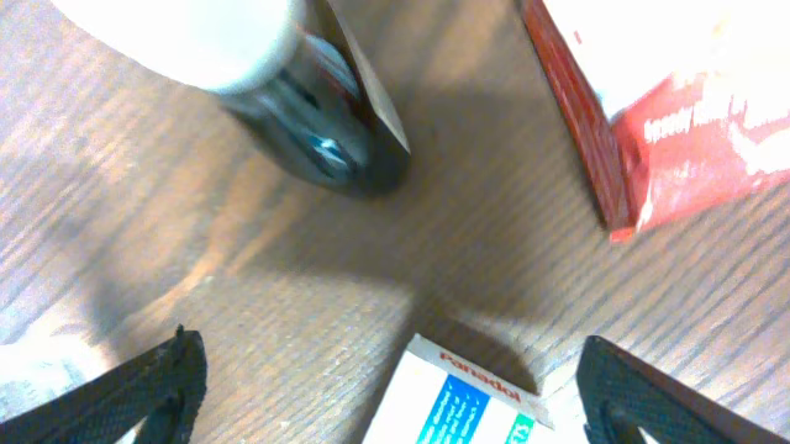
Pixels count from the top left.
Q: Which should a helper touch first if told to work through the objects from right to left in this photo, the white cap seen at [203, 35] or the dark bottle seen at [324, 123]?
A: the dark bottle
Q: A robot reported the dark bottle seen at [324, 123] as the more distant object compared with the white cap seen at [203, 35]. Was that report accurate?
A: yes
Q: If I add a logo on one half, which half makes it overlap the white cap seen at [203, 35], left or right?
A: left
